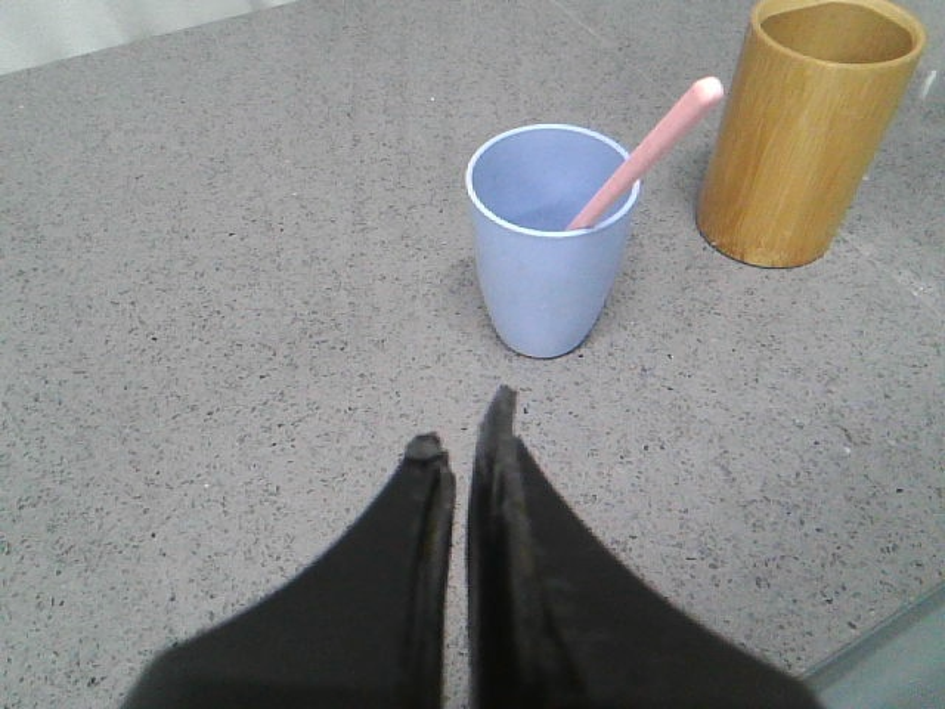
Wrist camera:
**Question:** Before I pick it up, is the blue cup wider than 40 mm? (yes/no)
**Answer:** yes

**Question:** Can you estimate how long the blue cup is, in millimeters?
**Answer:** Roughly 117 mm at its longest.

